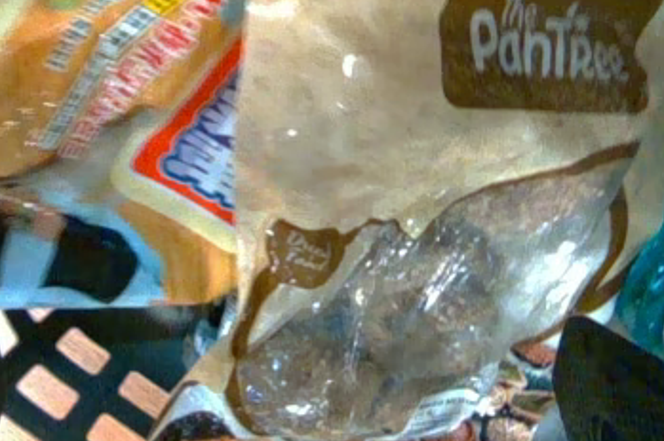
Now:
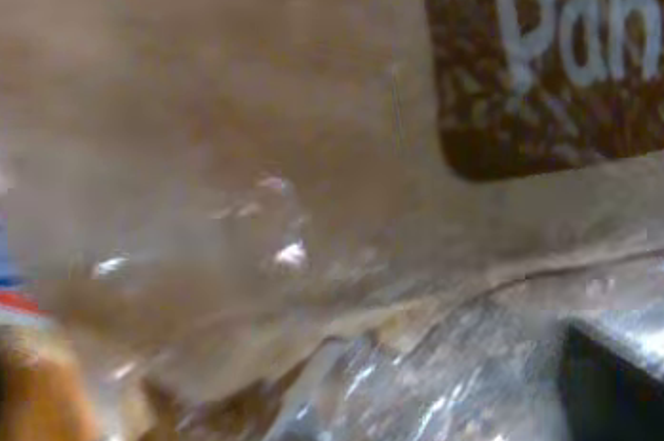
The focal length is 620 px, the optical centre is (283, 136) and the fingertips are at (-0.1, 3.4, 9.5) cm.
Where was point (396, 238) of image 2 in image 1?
[419, 130]
